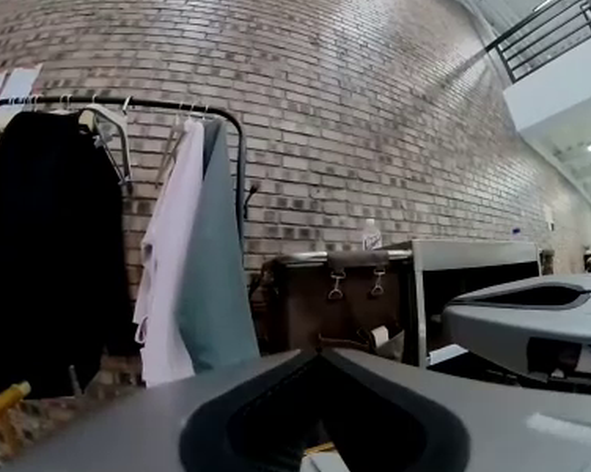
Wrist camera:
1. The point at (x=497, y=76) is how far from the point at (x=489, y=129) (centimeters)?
162.7 cm
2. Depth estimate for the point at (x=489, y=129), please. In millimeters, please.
1769 mm
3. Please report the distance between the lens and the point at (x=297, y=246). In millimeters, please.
945 mm
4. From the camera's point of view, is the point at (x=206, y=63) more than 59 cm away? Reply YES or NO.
YES
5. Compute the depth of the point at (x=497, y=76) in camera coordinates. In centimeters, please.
227.5 cm
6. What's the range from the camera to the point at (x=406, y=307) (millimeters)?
537 mm
